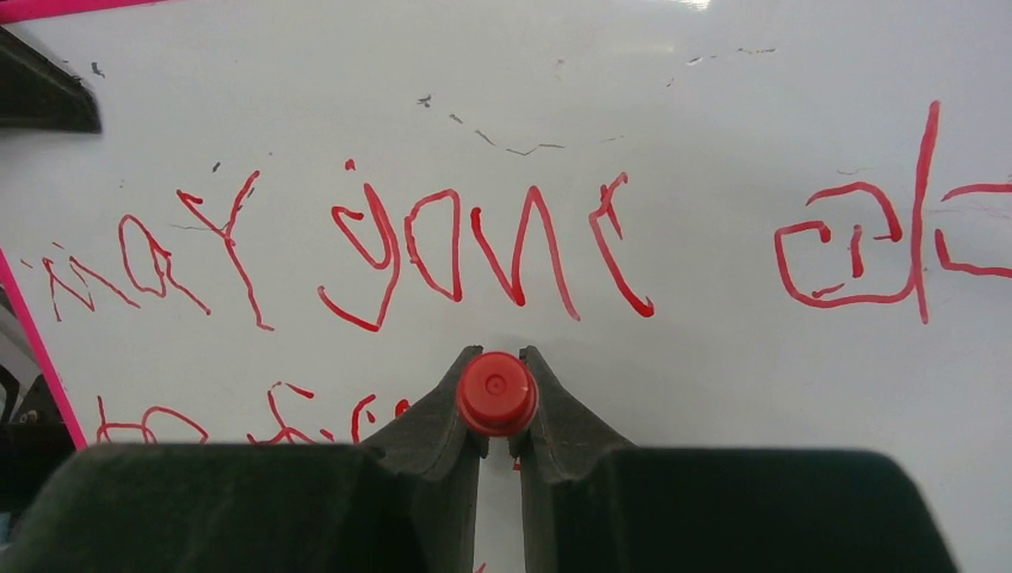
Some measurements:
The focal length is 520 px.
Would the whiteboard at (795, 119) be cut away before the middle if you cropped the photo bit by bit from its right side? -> Yes.
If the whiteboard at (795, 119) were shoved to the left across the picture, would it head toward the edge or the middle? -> The middle.
